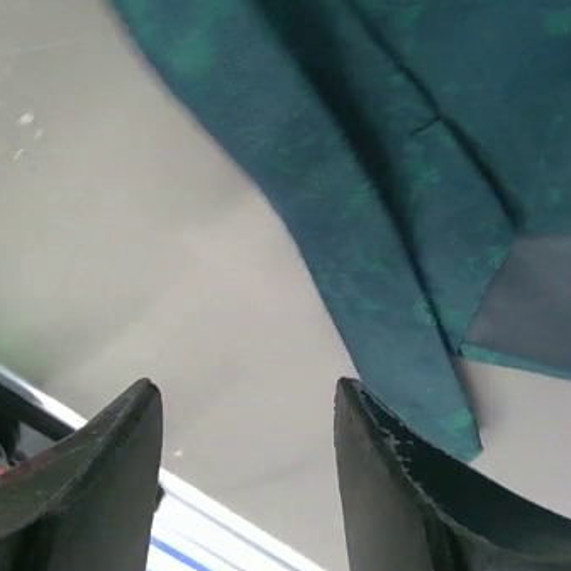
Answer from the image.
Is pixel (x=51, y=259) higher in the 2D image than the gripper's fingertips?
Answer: yes
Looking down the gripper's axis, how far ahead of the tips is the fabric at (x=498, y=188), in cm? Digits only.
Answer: 3.6
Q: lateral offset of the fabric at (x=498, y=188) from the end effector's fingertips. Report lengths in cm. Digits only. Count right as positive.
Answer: +5.7
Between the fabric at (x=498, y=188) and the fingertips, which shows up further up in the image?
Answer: the fabric at (x=498, y=188)
